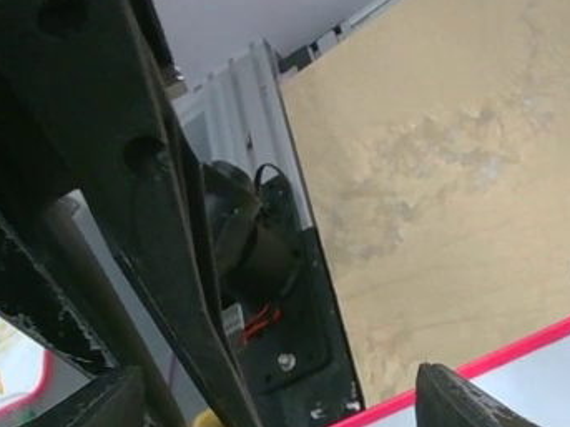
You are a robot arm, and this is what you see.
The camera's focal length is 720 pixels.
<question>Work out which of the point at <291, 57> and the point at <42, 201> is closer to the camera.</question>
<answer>the point at <42, 201></answer>
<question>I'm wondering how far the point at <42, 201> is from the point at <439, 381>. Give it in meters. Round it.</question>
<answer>0.08 metres</answer>
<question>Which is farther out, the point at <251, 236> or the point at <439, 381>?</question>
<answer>the point at <251, 236></answer>
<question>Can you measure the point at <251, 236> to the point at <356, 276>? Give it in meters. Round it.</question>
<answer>0.09 metres</answer>
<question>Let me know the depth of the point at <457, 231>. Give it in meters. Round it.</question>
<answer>0.54 metres</answer>
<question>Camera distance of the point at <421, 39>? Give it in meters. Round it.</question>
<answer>0.66 metres</answer>
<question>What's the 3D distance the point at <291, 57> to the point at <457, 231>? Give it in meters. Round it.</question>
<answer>0.33 metres</answer>
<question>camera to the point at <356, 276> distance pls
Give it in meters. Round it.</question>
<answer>0.57 metres</answer>
